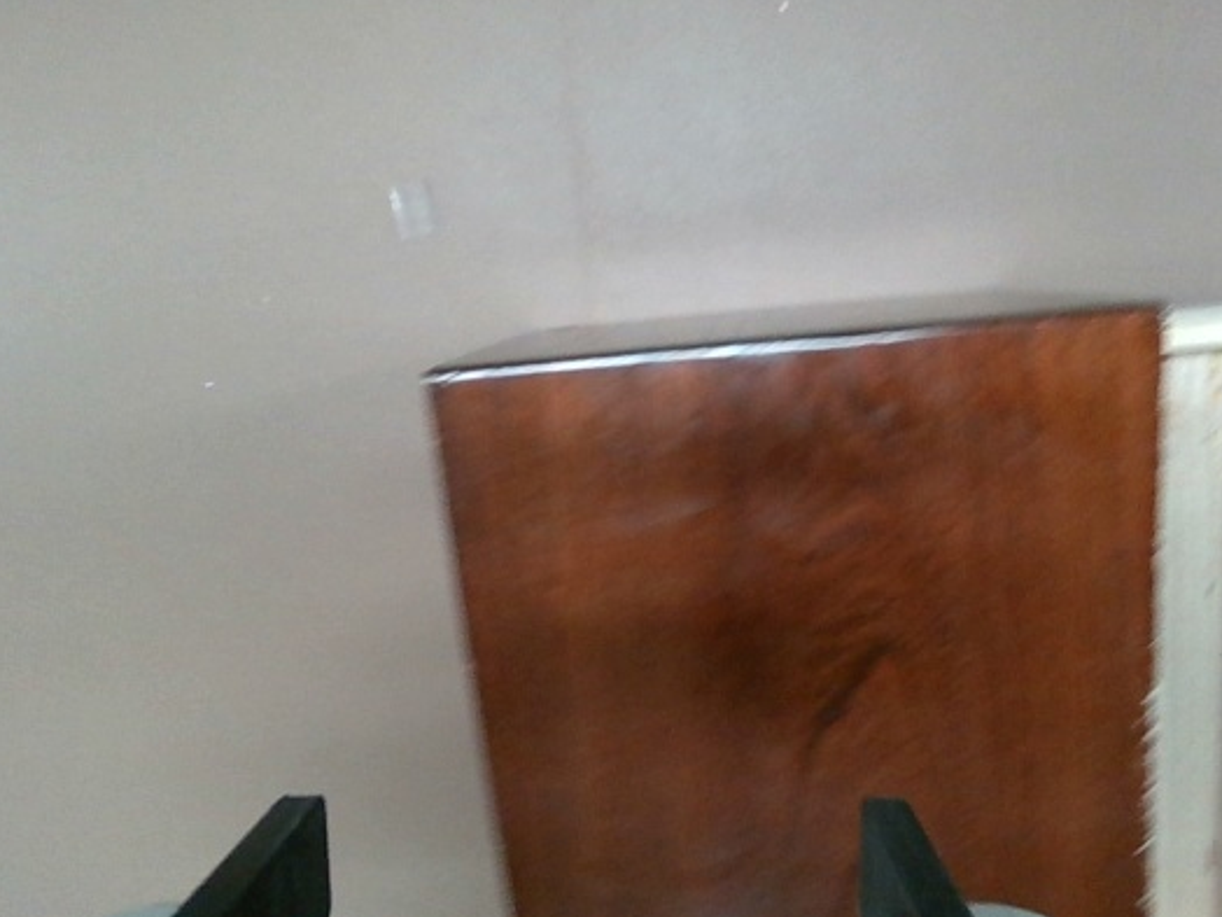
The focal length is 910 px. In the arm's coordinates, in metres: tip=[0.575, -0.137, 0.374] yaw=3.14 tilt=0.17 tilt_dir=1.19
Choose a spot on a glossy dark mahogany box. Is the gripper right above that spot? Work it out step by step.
Glossy dark mahogany box: pixel (801, 565)
Where the gripper would land: (652, 531)
Gap right in the picture ≈ 0.054 m
Gap up in the picture ≈ -0.013 m
Picture right, in the arm's axes = (cos(yaw), sin(yaw)) = (cos(3.14), sin(3.14)) = (-1.000, 0.002)
Picture up, in the arm's axes = (-sin(yaw), cos(yaw)) = (-0.002, -1.000)
Move = gap right × picture right + gap up × picture up = 0.054 × (-1.000, 0.002) + (-0.013) × (-0.002, -1.000) = (-0.054, 0.013) m
Goal = tip + move = (0.575, -0.137) + (-0.054, 0.013) = (0.521, -0.124) m
Length of the move = √((-0.054)² + 0.013²) = 0.056 m
Lined up (within 0.02 m)? 0.056 ≥ 0.02, so no
